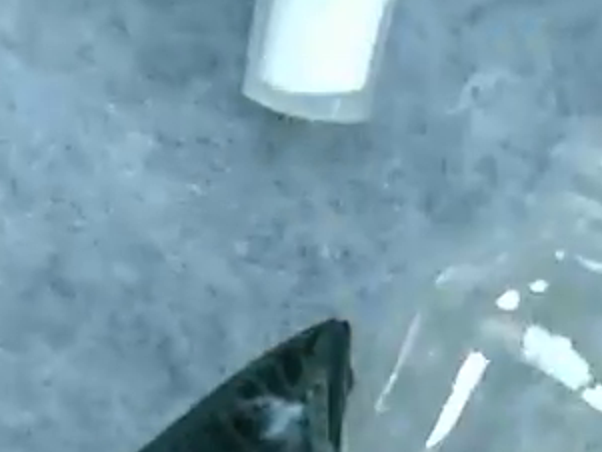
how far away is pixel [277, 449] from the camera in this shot 105 millimetres
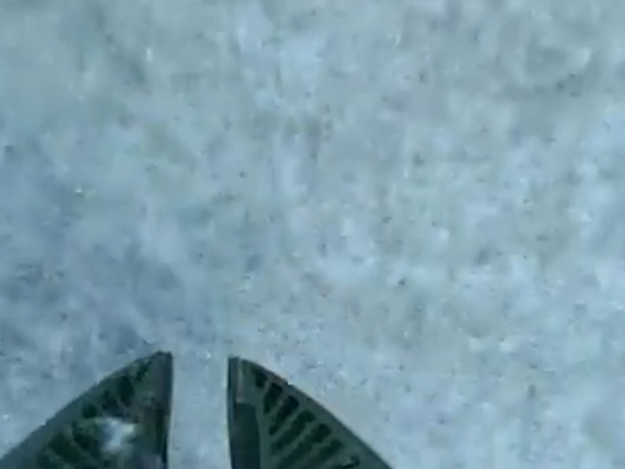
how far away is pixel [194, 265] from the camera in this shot 135 millimetres
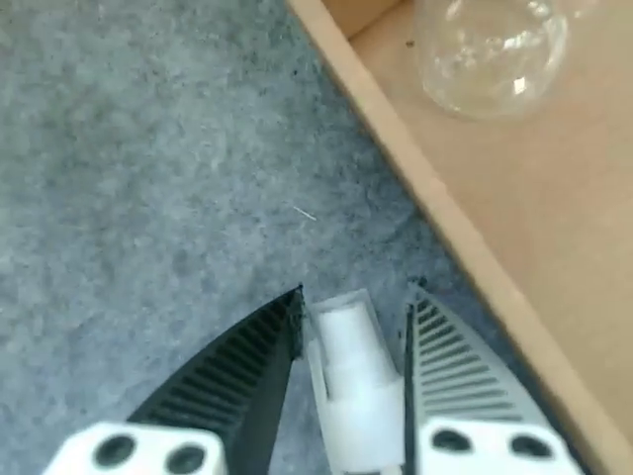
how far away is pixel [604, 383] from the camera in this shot 113 millimetres
